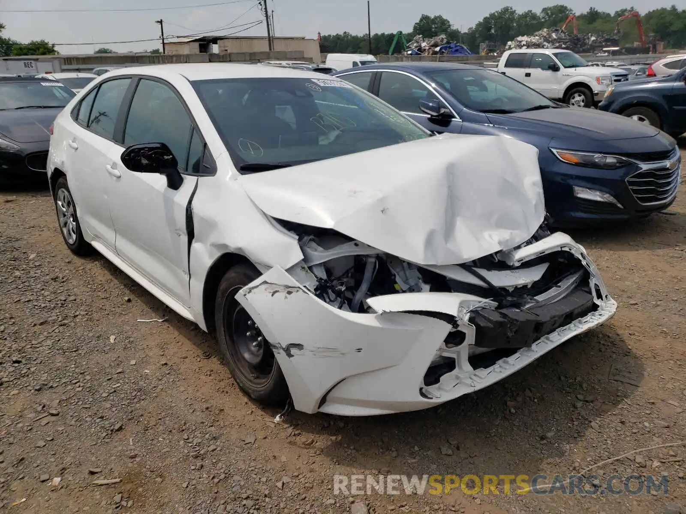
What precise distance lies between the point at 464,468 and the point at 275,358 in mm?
980

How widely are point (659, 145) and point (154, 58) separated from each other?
3819 cm

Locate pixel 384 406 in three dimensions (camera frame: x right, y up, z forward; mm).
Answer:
(181, -648, 2463)

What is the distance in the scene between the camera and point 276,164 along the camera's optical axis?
3033mm

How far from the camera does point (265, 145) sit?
3164mm

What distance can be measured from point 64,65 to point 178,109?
38.0 meters

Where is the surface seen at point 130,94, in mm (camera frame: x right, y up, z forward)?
(-1491, 1139, 3984)

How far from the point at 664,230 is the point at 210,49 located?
4895 cm

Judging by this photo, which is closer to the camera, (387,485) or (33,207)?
(387,485)

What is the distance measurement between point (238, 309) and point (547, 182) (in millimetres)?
3508

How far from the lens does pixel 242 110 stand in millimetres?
3336

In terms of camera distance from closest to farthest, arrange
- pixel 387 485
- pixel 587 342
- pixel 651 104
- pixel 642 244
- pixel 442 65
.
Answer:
pixel 387 485, pixel 587 342, pixel 642 244, pixel 442 65, pixel 651 104

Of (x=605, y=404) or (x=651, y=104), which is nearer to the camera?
(x=605, y=404)

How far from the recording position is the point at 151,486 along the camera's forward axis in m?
2.44

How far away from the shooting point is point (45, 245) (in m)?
5.50

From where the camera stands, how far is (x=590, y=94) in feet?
48.3

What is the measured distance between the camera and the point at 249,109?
3361 millimetres

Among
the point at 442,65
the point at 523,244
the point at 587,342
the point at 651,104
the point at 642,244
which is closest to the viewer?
the point at 523,244

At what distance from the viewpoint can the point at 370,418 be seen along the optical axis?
2848 mm

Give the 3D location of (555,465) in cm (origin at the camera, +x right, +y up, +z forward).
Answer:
(93, -91, 248)

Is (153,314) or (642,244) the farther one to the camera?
(642,244)

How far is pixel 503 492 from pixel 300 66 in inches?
711

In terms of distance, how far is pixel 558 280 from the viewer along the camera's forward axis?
116 inches
